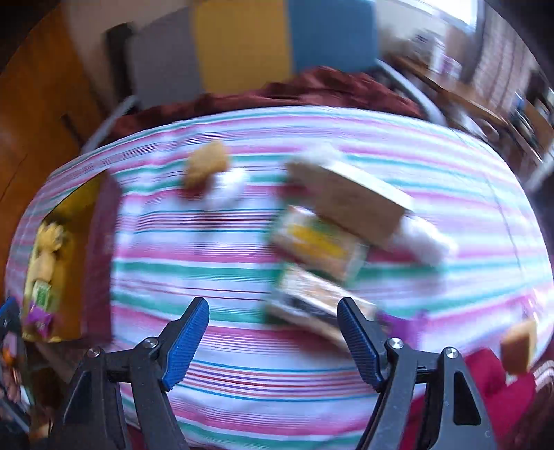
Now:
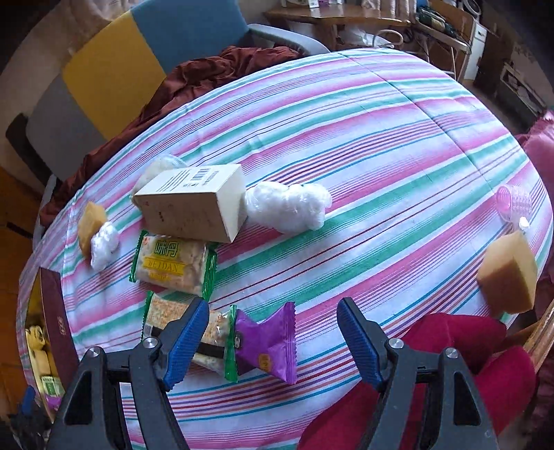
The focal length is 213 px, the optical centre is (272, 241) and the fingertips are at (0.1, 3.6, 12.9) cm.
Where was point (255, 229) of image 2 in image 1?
[397, 248]
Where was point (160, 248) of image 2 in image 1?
[318, 224]
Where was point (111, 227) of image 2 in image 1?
[246, 175]
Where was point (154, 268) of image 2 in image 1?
[304, 239]
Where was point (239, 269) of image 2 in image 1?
[379, 273]
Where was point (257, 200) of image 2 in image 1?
[416, 229]
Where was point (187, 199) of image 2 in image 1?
[378, 200]
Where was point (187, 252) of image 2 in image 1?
[346, 240]
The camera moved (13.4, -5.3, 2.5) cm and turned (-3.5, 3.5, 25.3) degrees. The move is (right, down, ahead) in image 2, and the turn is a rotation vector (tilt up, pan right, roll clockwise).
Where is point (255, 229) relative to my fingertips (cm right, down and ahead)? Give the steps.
In image 1: (397, 248)
Lens distortion: too large to triangulate
Depth by eye ≈ 20.3 cm
Right of the camera = (x − centre x) × depth / focal length = (255 − 272) × 20.3 / 213 = -1.6 cm
Down from the camera = (y − centre y) × depth / focal length = (229 − 241) × 20.3 / 213 = -1.1 cm
Offset = (right, down, depth) − fingertips = (-1.6, -1.1, 20.3) − (0.1, 3.6, 12.9) = (-1.7, -4.7, 7.4) cm
Between the fingers? no
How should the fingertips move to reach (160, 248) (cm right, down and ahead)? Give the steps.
In image 1: (318, 224)
Lens distortion: too large to triangulate
Depth by eye ≈ 19.7 cm
Right of the camera ≈ -11.5 cm
Down from the camera ≈ 0.7 cm
Offset = (right, down, depth) − fingertips = (-11.5, 0.7, 19.7) − (0.1, 3.6, 12.9) = (-11.6, -2.9, 6.8) cm
Between the fingers? no
